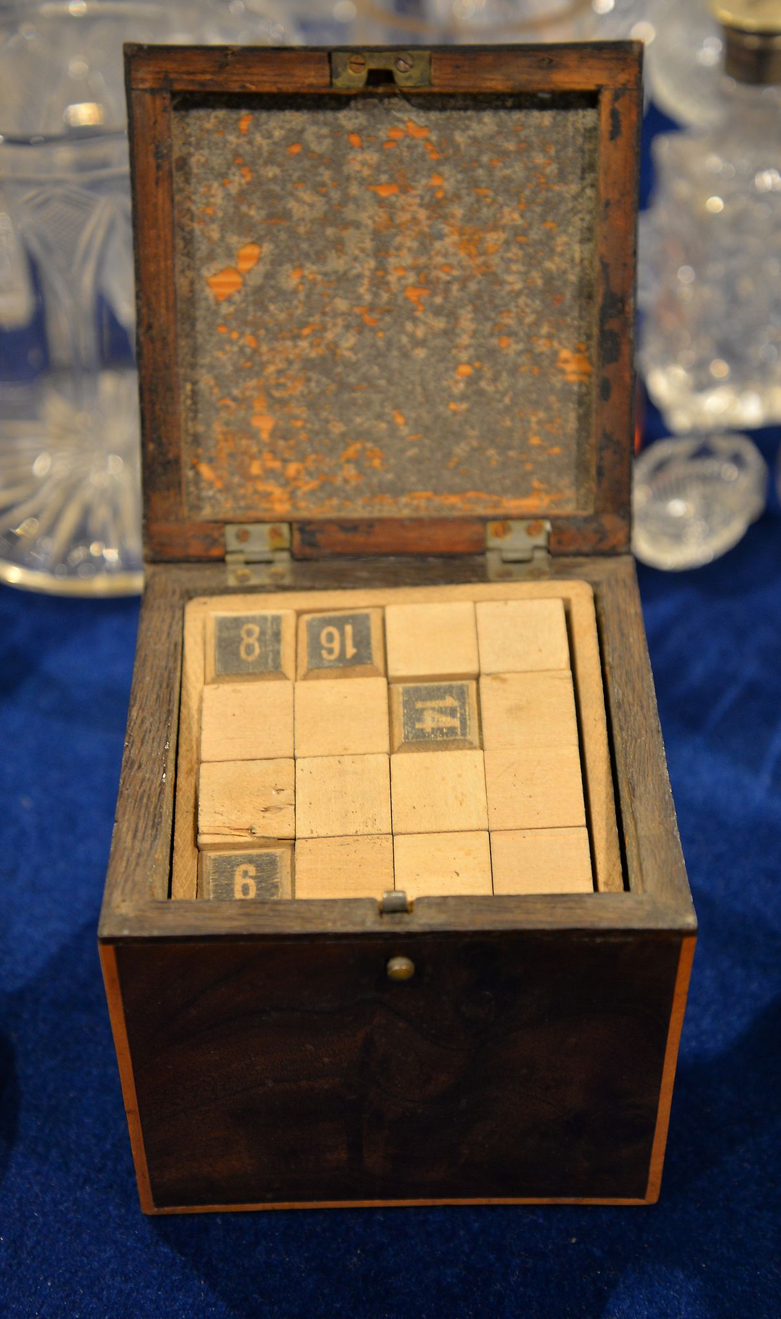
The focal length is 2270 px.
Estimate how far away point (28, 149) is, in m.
0.546
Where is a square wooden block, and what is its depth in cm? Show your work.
Pixel: (528, 710)
Endpoints: (480, 710), (574, 710)
Apparent size = 574 - 480 = 94 px
Physical size ≈ 1.8 cm
Distance from the camera = focal length * physical size / apparent size = 2270 * 1.8 / 94 = 43.5 cm
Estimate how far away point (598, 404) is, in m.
0.461
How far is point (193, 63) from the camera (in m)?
0.439
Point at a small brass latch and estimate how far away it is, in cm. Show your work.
Pixel: (384, 62)
Endpoints: (331, 67), (430, 66)
Apparent size = sqrt((430 - 331)^2 + (67 - 66)^2) = 99 px
Physical size ≈ 1.9 cm
Distance from the camera = focal length * physical size / apparent size = 2270 * 1.9 / 99 = 43.6 cm
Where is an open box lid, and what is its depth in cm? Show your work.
Pixel: (384, 292)
Endpoints: (143, 415), (633, 169)
Apparent size = sqrt((633 - 143)^2 + (415 - 169)^2) = 548 px
Physical size ≈ 11.0 cm
Distance from the camera = focal length * physical size / apparent size = 2270 * 11.0 / 548 = 45.6 cm
